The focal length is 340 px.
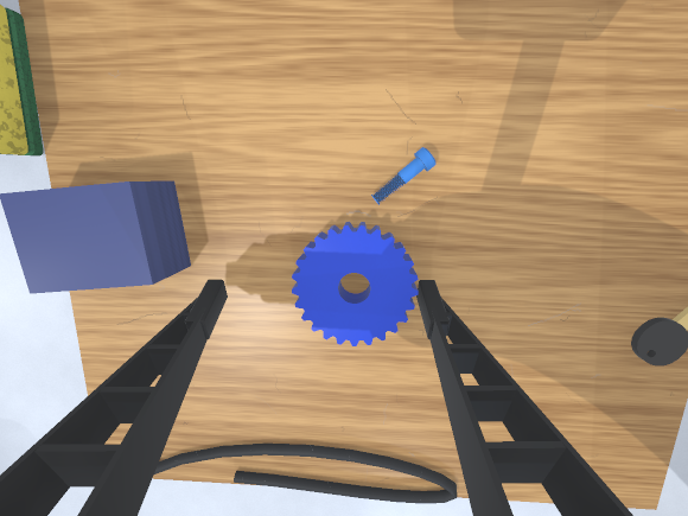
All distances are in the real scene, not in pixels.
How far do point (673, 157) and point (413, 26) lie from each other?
121mm

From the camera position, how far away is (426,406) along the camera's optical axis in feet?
0.56

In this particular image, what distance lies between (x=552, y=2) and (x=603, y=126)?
5.2cm

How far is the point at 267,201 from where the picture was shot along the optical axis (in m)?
0.15

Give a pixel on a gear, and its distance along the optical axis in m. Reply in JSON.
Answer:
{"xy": [345, 305], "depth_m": 0.148}

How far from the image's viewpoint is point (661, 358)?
6.08 inches

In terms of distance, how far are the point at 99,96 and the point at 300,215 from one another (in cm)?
10.1

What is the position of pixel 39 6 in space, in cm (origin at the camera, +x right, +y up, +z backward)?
(-12.6, 10.4, -14.2)

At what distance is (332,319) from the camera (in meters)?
0.15

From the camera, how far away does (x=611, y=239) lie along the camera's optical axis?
14.7 cm

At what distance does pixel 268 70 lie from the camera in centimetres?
14.1

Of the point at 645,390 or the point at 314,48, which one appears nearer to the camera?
the point at 314,48

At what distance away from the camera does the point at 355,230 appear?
144 millimetres

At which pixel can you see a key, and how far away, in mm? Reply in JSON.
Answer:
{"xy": [669, 332], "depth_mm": 151}

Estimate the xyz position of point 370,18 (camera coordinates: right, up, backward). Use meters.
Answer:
(0.011, 0.096, -0.134)

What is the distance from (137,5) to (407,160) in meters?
0.13

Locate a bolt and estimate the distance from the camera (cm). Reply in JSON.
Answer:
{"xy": [407, 173], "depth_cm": 14.0}

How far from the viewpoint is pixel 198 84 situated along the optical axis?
0.474 feet

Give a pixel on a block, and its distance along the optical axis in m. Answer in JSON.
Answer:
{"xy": [97, 235], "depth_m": 0.131}
